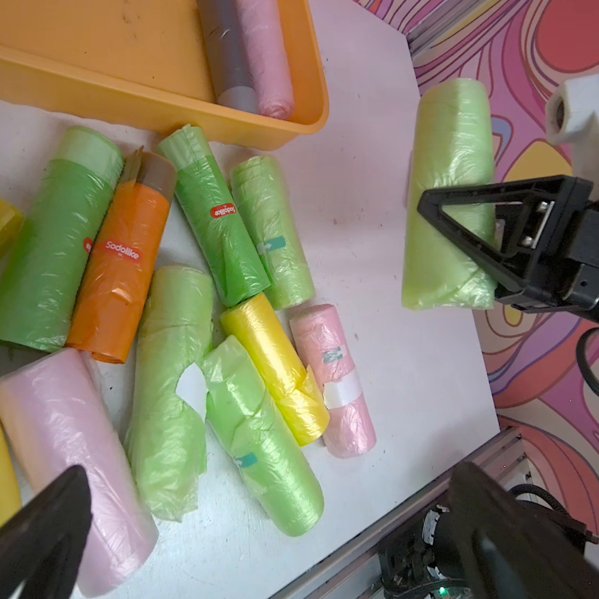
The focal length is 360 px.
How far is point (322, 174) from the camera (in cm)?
46.4
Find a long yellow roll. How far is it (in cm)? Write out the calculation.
Position in the image: (251, 323)
Edge pixels: (240, 305), (322, 433)
Size in pixels = √((322 − 240)² + (433 − 305)²) = 152 px
Real size ≈ 13.0 cm
Distance from the camera = focal length × real size / size in pixels = 360 × 13.0 / 152 = 30.8 cm
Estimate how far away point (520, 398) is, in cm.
63.0
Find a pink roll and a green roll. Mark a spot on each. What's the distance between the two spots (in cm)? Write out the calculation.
Pink roll: pixel (49, 398), depth ≈ 20.4 cm
Green roll: pixel (244, 418), depth ≈ 27.7 cm
Gap in the image plane ≈ 11.2 cm
Depth gap = 27.7 − 20.4 = 7.3 cm
Distance = √(gap in the image plane² + depth gap²) = √(11.2² + 7.3²) = 13.4 cm
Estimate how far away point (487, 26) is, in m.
0.657
